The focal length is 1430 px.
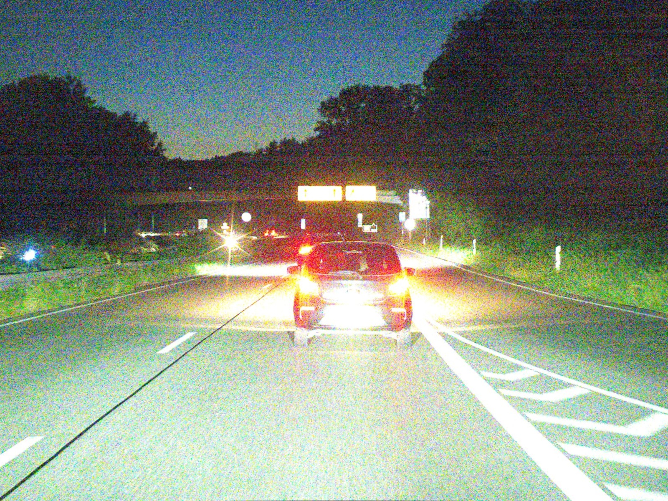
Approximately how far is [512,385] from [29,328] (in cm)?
1076

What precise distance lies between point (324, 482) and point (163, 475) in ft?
3.48

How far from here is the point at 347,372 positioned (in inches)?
640

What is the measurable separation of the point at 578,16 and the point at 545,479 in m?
35.1

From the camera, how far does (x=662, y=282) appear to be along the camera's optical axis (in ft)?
101

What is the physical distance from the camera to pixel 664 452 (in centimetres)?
1050

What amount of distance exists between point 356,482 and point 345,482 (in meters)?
0.09

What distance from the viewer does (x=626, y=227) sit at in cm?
4835

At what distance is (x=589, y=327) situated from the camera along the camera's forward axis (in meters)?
23.9

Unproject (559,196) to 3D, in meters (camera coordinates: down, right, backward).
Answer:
(-2.33, 9.73, -61.84)

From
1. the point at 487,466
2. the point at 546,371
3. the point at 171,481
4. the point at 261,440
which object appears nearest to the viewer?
the point at 171,481

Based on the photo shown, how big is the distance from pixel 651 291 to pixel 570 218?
22.4 meters

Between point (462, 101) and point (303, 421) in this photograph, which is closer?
point (303, 421)

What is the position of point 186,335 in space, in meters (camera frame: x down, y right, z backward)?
(1.28, -2.22, -21.54)

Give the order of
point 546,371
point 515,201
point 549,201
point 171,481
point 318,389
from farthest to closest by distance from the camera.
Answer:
point 515,201
point 549,201
point 546,371
point 318,389
point 171,481

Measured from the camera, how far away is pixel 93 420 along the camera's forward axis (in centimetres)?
1176

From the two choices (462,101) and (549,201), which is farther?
(462,101)

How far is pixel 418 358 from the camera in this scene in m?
18.3

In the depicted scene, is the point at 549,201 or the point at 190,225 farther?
the point at 190,225

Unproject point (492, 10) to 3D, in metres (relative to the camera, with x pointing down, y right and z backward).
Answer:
(-12.90, 8.57, -77.45)

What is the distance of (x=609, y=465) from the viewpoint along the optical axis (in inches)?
383

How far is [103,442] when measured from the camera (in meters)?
10.5

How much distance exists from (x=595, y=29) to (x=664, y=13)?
2960 millimetres
